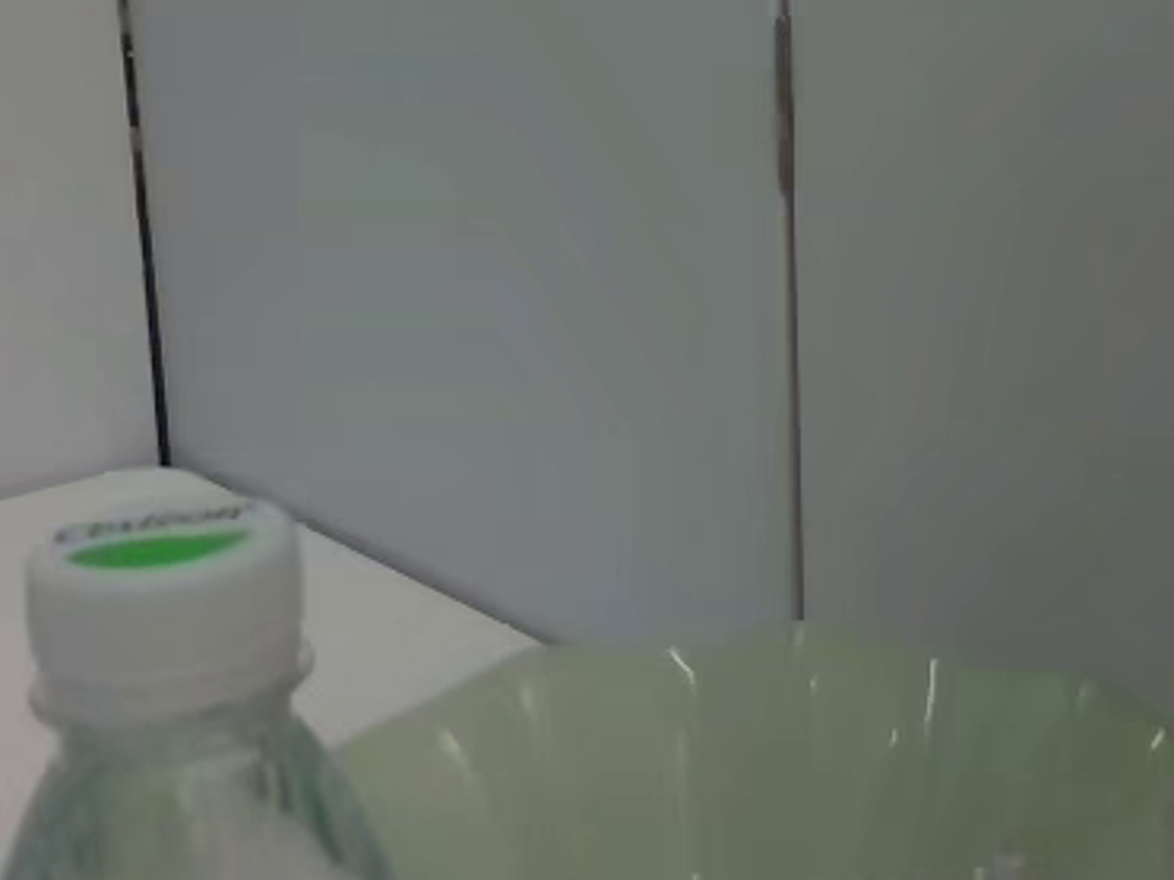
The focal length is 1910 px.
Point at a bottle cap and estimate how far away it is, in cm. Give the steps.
Location: (162, 593)
Edge pixels: (26, 625), (300, 603)
Size in the image = sqrt((300 - 26)^2 + (625 - 603)^2) = 275 px
Actual size ≈ 3.1 cm
Distance = focal length * actual size / size in the image = 1910 * 3.1 / 275 = 21.5 cm
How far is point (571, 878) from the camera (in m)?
0.445
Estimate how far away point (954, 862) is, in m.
0.448
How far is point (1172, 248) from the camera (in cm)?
41.5
